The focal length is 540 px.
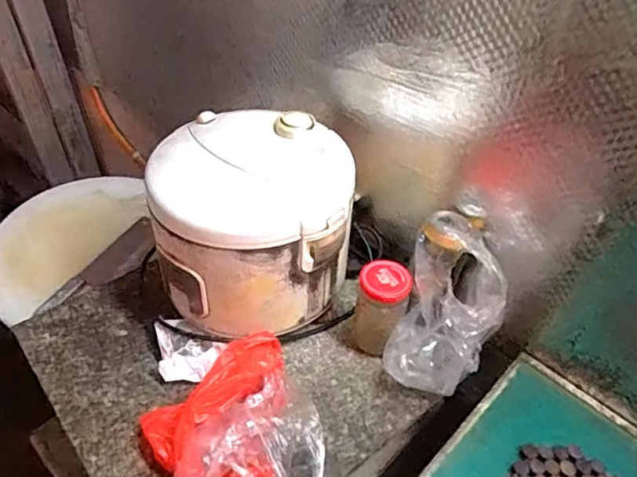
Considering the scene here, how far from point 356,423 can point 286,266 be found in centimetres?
21.3

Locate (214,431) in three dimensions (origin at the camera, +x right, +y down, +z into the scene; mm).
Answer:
(-116, 216, 606)

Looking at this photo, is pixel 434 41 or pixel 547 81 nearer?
pixel 547 81

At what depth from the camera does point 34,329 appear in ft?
2.446

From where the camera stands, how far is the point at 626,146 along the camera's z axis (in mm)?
542

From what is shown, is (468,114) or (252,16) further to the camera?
(252,16)

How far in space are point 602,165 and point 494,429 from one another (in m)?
0.331

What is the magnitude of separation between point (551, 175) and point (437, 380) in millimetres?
285

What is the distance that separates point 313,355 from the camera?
0.732 meters

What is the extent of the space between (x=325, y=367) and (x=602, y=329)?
1.154 feet

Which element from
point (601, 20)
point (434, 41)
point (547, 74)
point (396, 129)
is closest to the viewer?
point (601, 20)

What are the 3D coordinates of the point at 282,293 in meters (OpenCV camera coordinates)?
(-0.044, 0.067, 0.665)

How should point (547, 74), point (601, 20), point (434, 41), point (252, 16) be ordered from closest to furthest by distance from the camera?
point (601, 20) → point (547, 74) → point (434, 41) → point (252, 16)

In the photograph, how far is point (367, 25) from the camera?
2.311ft

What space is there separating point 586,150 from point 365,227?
379 millimetres

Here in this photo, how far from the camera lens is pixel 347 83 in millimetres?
758

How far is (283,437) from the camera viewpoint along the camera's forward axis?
0.548 m

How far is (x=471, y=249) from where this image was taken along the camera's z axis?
2.189 feet

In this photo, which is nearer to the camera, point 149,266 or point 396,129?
point 396,129

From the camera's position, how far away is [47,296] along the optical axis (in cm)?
88.8

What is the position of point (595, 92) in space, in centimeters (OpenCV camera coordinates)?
(27.9, -14.7, 54.4)

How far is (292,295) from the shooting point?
0.674 metres

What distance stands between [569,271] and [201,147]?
0.474 meters
